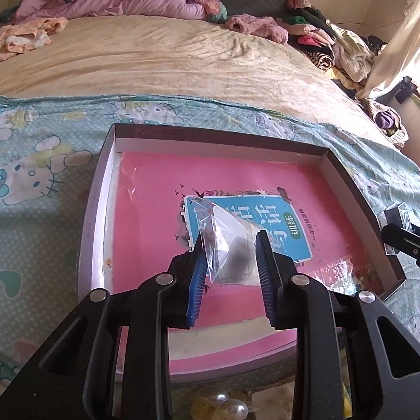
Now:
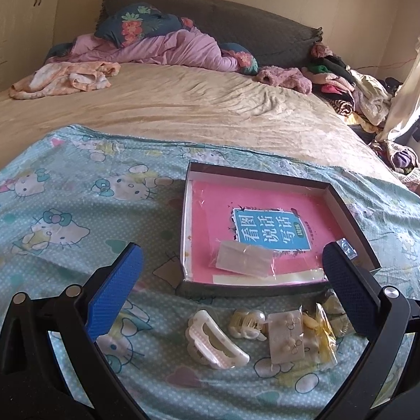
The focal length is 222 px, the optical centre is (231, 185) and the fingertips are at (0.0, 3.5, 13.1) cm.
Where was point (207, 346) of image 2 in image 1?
out of view
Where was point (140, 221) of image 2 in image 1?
[37, 236]
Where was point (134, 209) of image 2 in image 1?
[27, 216]
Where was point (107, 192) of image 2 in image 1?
[0, 190]
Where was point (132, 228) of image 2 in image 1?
[28, 249]
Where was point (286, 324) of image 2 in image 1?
[282, 404]
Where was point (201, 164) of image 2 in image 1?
[134, 125]
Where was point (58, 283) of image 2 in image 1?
out of view
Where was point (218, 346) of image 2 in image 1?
out of view
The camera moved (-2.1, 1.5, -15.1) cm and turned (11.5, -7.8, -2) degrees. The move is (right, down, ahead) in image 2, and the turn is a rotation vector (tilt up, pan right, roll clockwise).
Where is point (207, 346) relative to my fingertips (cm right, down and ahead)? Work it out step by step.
In image 1: out of view, so can't triangulate
Depth ≈ 17.5 cm
Right of the camera ≈ -2.3 cm
Down from the camera ≈ 15.8 cm
Offset = (right, down, depth) - fingertips = (-2.3, 15.8, 17.5) - (0.0, 3.5, 13.1) = (-2.3, 12.3, 4.4) cm
Is that point where the fingertips would close? no
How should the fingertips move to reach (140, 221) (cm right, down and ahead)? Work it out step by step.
In image 1: (37, 236)
Lens distortion: too large to triangulate
Depth ≈ 29.7 cm
Right of the camera ≈ -13.1 cm
Down from the camera ≈ 5.2 cm
Offset = (right, down, depth) - fingertips = (-13.1, 5.2, 29.7) - (0.0, 3.5, 13.1) = (-13.1, 1.7, 16.6) cm
Is that point where the fingertips would close? no
